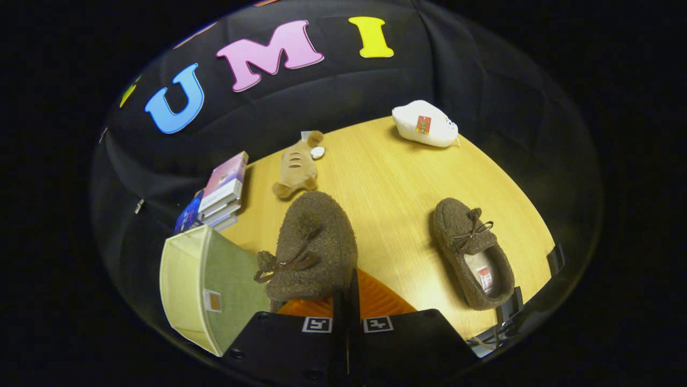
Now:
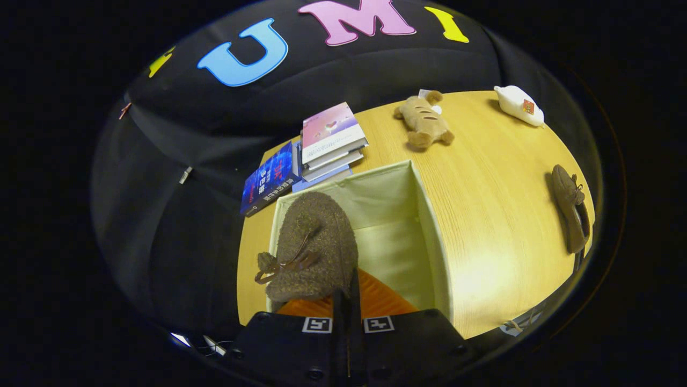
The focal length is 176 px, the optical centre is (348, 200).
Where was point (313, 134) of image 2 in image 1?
[211, 186]
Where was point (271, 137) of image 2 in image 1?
[198, 179]
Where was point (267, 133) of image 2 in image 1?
[196, 175]
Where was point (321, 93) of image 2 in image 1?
[232, 139]
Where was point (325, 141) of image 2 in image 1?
[214, 194]
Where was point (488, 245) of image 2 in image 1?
hidden
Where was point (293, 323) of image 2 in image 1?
on the gripper
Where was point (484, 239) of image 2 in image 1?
hidden
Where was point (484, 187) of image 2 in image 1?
hidden
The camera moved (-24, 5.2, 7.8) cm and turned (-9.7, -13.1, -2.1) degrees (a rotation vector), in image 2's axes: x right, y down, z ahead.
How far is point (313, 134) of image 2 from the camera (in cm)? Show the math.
Same point in image 1: (211, 186)
Lens distortion: too large to triangulate
Depth by eye ≈ 43.3 cm
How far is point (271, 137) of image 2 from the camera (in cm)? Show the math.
Same point in image 1: (198, 179)
Lens distortion: too large to triangulate
Depth by eye ≈ 70.5 cm
